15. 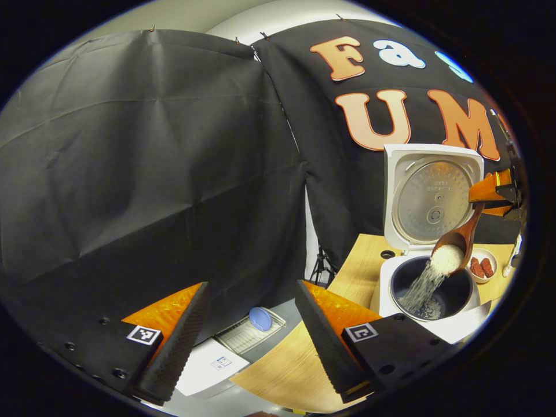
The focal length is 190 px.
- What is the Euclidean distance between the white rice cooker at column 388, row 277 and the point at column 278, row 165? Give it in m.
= 0.713
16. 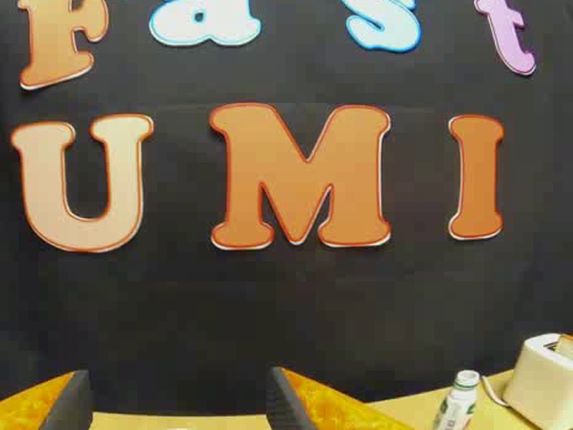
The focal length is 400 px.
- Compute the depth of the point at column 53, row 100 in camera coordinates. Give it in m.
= 0.707
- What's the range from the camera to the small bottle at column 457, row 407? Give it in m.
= 0.506
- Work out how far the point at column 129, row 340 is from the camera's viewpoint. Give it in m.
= 0.738
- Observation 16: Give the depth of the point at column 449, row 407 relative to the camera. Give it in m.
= 0.515
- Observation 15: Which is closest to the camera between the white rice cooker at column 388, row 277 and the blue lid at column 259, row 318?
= white rice cooker
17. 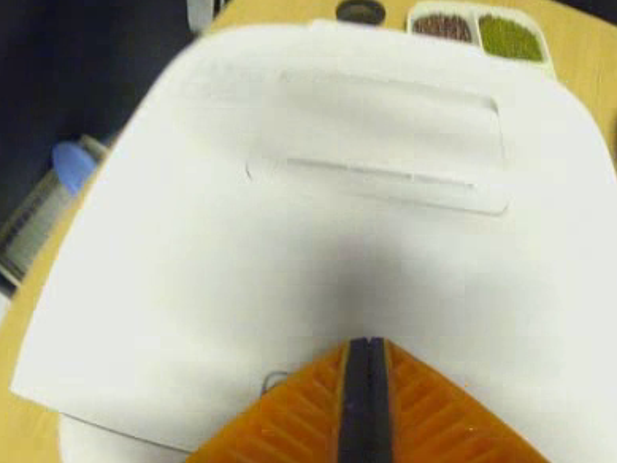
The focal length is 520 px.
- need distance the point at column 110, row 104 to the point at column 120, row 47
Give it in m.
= 0.170
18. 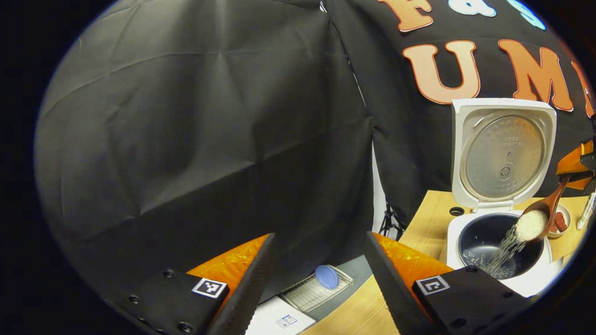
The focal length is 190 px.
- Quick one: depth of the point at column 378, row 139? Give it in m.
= 0.943
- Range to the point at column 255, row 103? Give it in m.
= 0.539
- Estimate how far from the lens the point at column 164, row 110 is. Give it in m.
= 0.385
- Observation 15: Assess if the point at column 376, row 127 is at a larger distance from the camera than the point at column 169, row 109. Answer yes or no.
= Yes
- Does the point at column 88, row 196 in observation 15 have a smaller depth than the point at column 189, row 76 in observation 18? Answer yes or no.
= Yes
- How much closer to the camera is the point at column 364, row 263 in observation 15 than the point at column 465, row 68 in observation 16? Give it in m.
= 0.171
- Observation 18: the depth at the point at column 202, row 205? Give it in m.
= 0.462
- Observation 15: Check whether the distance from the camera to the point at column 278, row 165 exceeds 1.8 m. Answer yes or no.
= No
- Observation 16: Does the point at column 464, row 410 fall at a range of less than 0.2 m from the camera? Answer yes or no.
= No
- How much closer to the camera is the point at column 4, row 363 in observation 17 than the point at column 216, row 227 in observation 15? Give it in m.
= 0.222
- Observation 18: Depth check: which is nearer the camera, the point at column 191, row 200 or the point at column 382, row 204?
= point at column 191, row 200
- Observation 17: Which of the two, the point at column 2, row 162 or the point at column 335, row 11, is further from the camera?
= point at column 2, row 162
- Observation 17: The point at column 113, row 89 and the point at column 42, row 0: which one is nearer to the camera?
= point at column 42, row 0
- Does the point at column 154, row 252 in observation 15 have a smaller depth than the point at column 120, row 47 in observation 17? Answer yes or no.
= Yes
